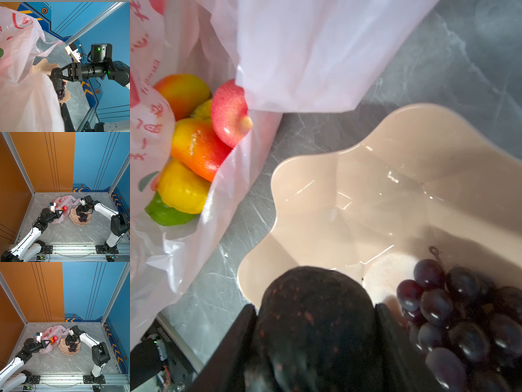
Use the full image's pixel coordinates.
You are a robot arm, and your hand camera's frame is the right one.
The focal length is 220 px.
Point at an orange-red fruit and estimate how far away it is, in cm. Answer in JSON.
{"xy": [198, 145], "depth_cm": 21.6}
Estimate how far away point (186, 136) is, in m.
0.22
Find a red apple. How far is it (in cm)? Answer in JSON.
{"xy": [229, 112], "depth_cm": 19.2}
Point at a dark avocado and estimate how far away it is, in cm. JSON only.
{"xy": [313, 315], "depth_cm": 7.1}
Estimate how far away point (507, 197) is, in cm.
11.2
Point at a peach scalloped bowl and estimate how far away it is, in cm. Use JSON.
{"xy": [456, 162], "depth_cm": 11.8}
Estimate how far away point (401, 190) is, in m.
0.15
